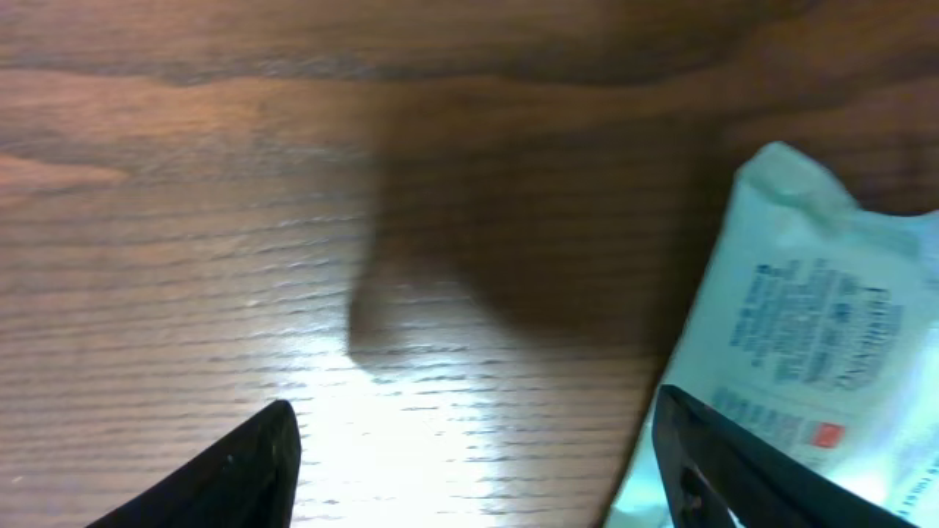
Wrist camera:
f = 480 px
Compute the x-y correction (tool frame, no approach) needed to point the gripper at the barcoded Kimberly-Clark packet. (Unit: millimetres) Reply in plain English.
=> Translate 74 millimeters right and 11 millimeters up.
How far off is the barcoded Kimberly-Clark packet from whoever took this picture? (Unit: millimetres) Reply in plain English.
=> Somewhere near 101 millimeters.
